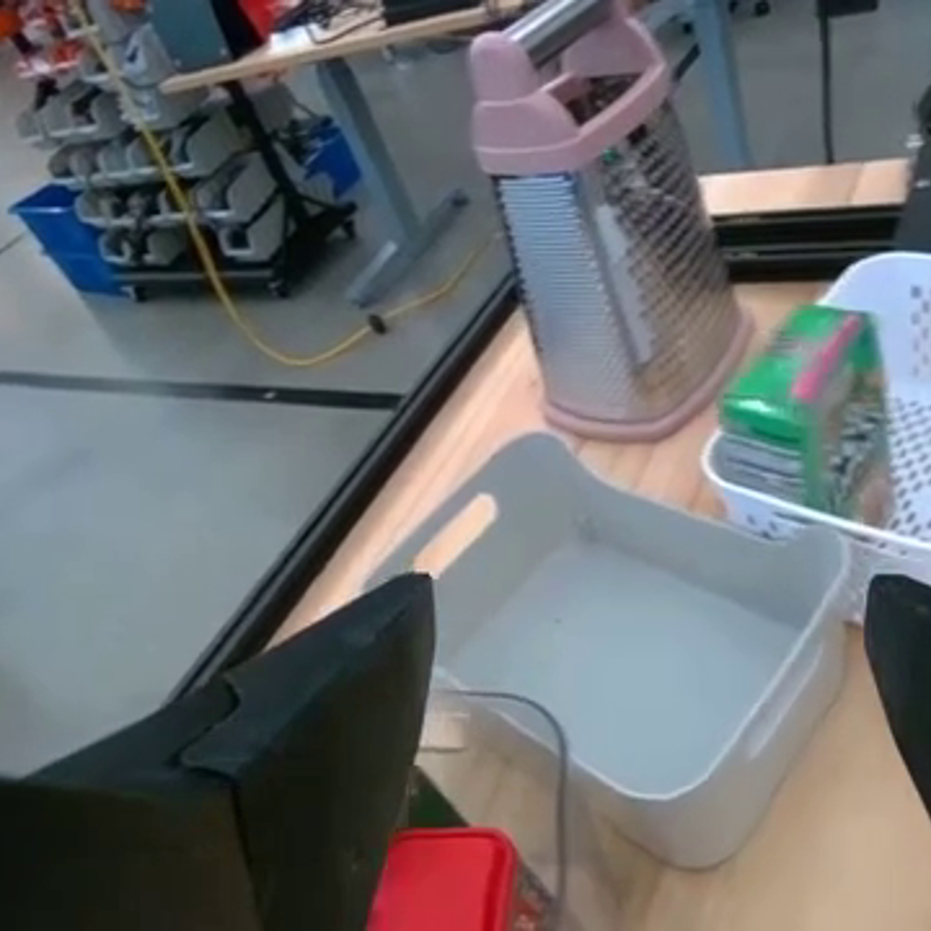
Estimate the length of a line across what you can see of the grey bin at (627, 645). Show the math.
Real span ≈ 20.6 cm
Opposite edges: (445, 502), (808, 736)
Span in the image = sqrt((808 - 445)^2 + (736 - 502)^2) = 432 px
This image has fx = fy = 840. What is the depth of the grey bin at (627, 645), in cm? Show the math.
Depth = focal length * real span / span in the image = 840 * 20.6 / 432 = 40.1 cm
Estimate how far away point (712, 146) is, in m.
2.836
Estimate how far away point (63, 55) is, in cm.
268.5
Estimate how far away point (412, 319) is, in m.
2.660
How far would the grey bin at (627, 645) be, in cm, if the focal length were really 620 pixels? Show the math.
Depth = focal length * real span / span in the image = 620 * 20.6 / 432 = 29.6 cm
